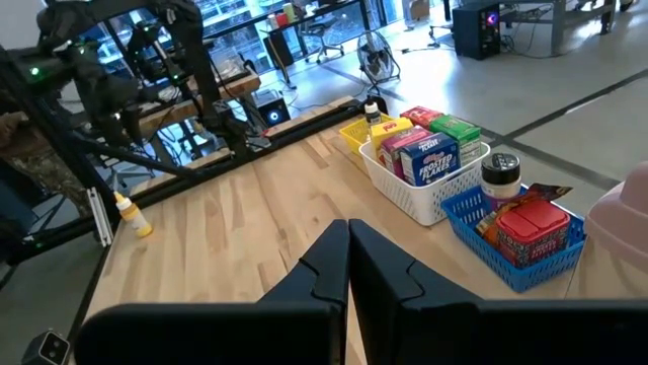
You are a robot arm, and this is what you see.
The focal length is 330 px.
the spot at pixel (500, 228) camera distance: 0.38 m
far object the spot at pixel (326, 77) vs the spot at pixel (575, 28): the spot at pixel (326, 77)
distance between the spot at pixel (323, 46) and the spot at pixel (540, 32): 2.62 m
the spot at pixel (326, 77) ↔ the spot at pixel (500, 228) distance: 3.95 m
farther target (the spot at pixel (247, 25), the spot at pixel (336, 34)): the spot at pixel (336, 34)
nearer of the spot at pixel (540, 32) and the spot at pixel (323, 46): the spot at pixel (540, 32)
